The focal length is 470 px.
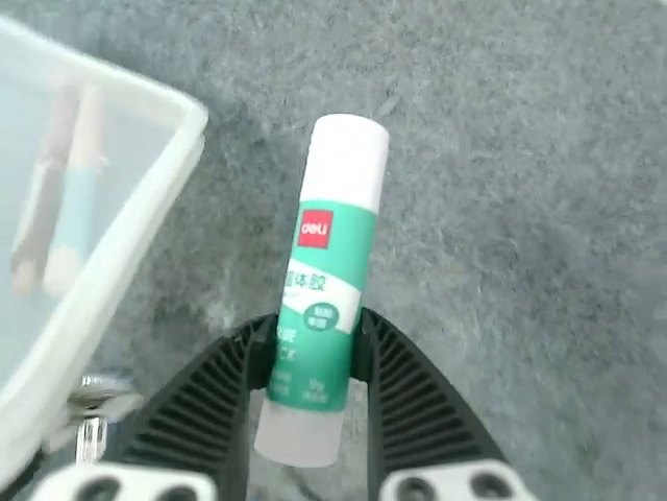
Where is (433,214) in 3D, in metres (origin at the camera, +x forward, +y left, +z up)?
(0.296, -0.057, 0.023)

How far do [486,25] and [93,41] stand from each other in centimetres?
25.6

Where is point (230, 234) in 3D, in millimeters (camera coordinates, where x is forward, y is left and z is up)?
(291, 70, 10)

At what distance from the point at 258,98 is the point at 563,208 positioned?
0.677 feet

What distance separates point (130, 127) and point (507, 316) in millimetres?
261

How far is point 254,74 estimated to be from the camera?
0.995ft

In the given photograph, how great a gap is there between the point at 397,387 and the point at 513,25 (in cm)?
29.6

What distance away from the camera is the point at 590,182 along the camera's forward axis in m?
0.30

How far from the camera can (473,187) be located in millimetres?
299

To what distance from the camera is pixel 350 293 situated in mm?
127

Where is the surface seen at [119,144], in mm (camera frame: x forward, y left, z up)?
(291, 138, 66)

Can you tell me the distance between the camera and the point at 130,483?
0.235ft

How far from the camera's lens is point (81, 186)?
0.29 metres

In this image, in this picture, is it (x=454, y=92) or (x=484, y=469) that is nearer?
(x=484, y=469)

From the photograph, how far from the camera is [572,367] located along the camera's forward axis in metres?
0.29

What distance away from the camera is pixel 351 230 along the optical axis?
0.13 m

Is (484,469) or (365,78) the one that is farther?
(365,78)

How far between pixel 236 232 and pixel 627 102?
0.882 ft

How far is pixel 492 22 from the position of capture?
31.4 centimetres

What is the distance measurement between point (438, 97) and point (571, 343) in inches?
6.94

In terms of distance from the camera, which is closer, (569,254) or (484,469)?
(484,469)
